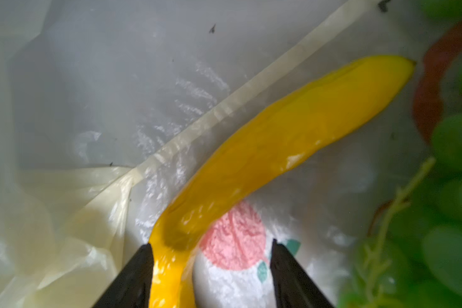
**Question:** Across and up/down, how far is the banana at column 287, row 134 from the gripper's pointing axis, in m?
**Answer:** It's 0.034 m right and 0.046 m up in the gripper's frame.

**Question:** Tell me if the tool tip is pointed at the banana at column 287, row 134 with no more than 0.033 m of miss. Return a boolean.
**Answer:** false

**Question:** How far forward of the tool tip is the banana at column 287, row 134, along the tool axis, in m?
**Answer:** 0.019 m ahead.

